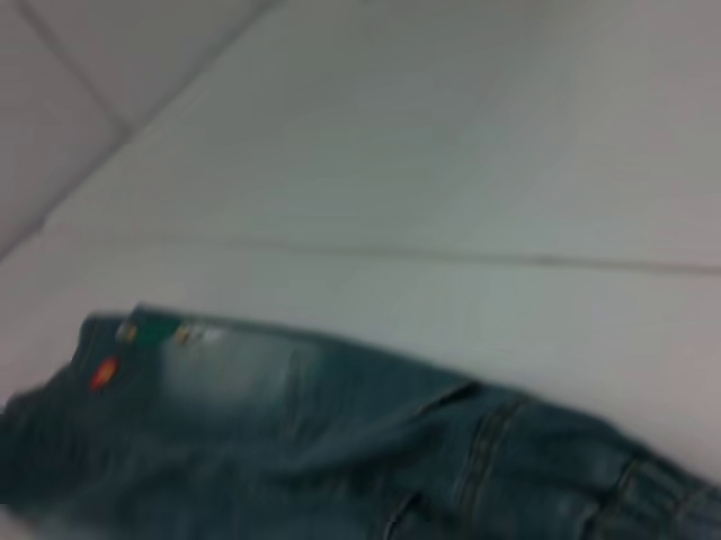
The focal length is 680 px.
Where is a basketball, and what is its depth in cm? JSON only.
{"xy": [105, 372], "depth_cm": 55.2}
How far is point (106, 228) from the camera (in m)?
0.785
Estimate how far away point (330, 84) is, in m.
0.803
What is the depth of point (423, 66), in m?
0.729
